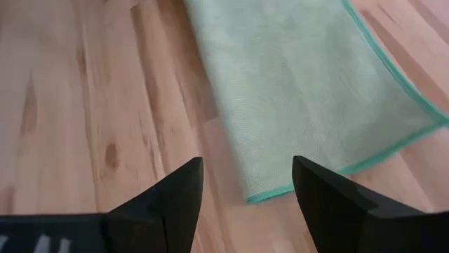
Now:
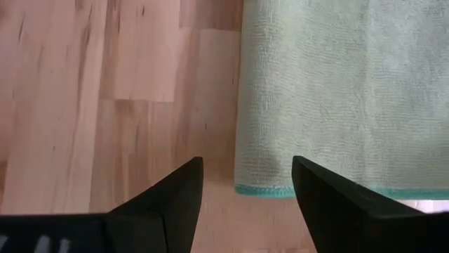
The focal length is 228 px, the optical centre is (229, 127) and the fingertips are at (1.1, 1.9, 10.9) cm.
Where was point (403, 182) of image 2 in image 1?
[358, 157]
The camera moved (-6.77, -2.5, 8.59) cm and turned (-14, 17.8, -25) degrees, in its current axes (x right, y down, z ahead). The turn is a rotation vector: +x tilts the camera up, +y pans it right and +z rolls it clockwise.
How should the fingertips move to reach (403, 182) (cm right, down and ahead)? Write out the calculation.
Same point in image 1: (358, 157)
Lens distortion: small
Without the rotation = (358, 157) rotated by (14, -17.8, 25) degrees = (266, 133)
Disparity in x = 266 - 403 = -137 px
Pixels from centre = 266 - 229 = 37 px
Depth = (focal length × move right - pixels from centre × move ahead) / disparity = (228 × (-6.77) - 37 × 8.59) / (-137) = (-1543.56 - 317.83) / (-137) = -1861.39 / (-137) = 13.6 cm
Right of the camera = (x - centre x) × depth / focal length = (403 - 229) × 13.6 / 228 = 10.4 cm
Down from the camera = (y - centre y) × depth / focal length = (182 - 127) × 13.6 / 228 = 3.3 cm
Offset = (right, down, depth) - fingertips = (10.4, 3.3, 13.6) - (1.1, 1.9, 10.9) = (9.3, 1.4, 2.7) cm
Between the fingers? no
